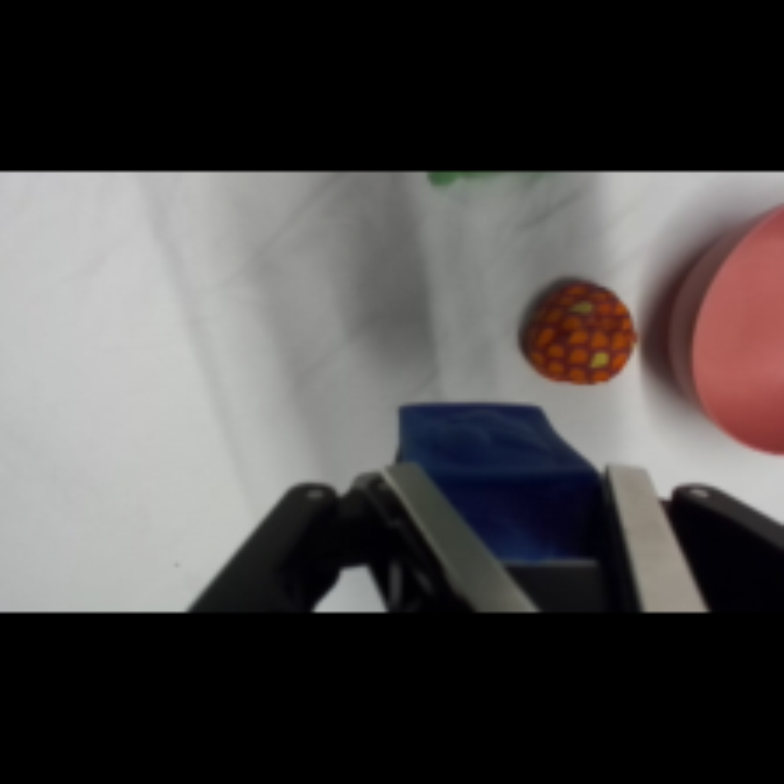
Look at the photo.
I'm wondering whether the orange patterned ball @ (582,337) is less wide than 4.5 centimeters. no
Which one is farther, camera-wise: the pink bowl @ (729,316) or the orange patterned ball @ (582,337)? pink bowl
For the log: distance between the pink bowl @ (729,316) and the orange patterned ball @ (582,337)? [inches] 5.7
